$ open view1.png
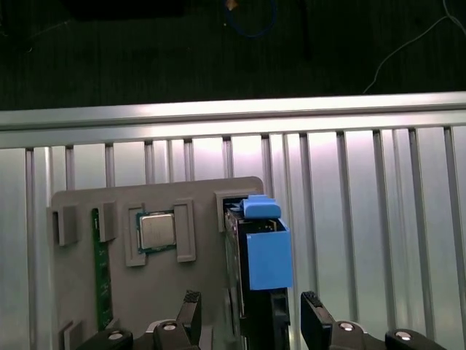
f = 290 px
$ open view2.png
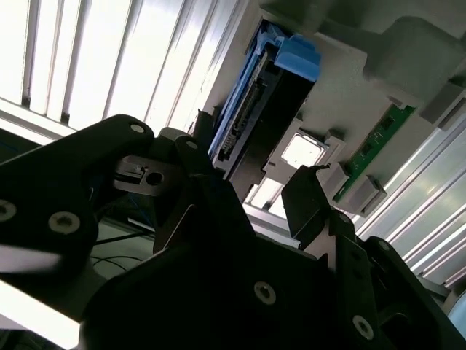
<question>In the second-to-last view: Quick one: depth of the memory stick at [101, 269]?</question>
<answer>Close to 257 millimeters.</answer>
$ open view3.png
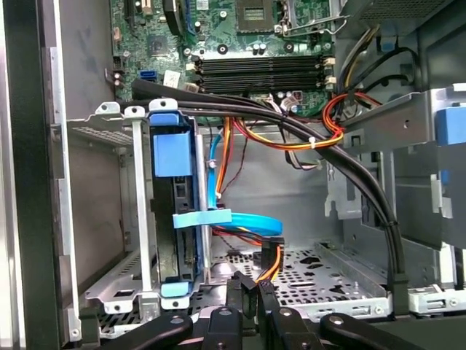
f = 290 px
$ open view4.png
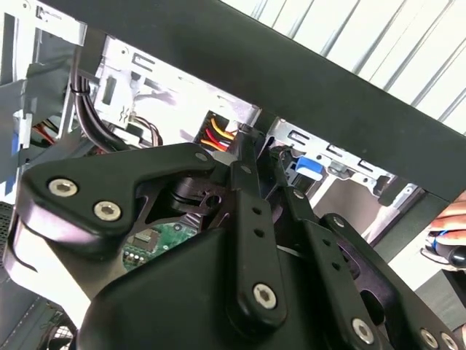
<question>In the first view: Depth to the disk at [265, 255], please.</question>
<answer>133 millimeters, roughly.</answer>
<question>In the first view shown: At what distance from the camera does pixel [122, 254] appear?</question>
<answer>The camera is 273 millimeters from pixel [122, 254].</answer>
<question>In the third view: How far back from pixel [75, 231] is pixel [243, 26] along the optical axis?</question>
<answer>107 millimeters behind.</answer>
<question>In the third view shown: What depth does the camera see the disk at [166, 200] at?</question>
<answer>Estimated at 182 millimeters.</answer>
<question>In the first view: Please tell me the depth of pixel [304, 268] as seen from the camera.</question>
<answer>289 millimeters.</answer>
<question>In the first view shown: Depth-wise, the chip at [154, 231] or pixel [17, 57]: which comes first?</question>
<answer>I'd say the chip at [154, 231].</answer>
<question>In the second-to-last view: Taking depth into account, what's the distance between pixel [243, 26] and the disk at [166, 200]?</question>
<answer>Around 234 millimeters, point to point.</answer>
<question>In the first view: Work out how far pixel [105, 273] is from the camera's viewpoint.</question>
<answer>It's roughly 261 millimeters from the lens.</answer>
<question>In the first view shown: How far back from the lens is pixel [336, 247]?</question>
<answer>Somewhere near 292 millimeters.</answer>
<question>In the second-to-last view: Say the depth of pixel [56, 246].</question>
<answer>Maybe 162 millimeters.</answer>
